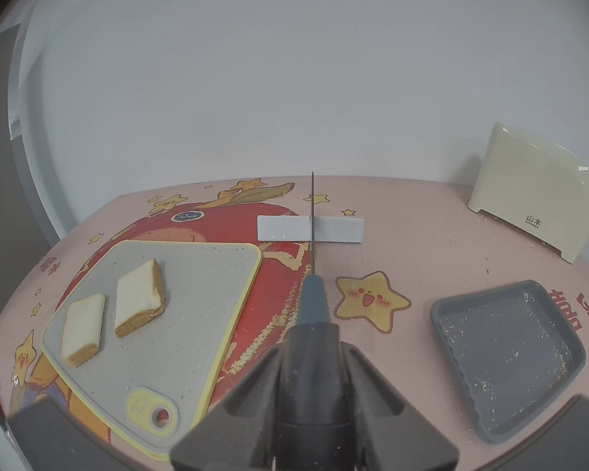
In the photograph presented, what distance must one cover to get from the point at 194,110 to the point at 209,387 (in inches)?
19.21

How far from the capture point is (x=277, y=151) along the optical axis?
0.40 meters

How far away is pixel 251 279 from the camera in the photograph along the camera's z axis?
169 mm

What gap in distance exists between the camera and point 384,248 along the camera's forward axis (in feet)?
0.64

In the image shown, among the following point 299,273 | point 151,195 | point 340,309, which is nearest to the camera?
point 340,309

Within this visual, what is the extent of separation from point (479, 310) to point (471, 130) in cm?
43.2

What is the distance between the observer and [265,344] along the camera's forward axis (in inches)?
4.69

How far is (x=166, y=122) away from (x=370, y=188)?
0.49 meters

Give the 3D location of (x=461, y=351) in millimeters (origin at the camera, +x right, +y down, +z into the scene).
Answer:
(113, 79, 88)

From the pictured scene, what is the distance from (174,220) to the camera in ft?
0.96

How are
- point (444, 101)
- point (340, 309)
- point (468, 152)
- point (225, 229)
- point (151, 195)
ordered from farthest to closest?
point (151, 195) → point (468, 152) → point (444, 101) → point (225, 229) → point (340, 309)

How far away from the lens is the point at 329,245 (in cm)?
20.5

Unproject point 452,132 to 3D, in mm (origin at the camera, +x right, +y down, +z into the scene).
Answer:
(338, -235, 310)

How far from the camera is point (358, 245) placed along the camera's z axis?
0.20 m

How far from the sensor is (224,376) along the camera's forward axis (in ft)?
0.34

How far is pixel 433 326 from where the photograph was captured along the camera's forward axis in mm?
102

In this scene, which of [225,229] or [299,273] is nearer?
[299,273]

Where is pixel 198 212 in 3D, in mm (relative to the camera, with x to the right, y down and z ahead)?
(-162, -40, 308)

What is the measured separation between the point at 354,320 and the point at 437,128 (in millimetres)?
436

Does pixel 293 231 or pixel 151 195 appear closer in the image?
pixel 293 231

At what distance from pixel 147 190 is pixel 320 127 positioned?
0.49m

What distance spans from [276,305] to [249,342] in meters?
0.04

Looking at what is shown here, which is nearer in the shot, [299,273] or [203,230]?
[299,273]
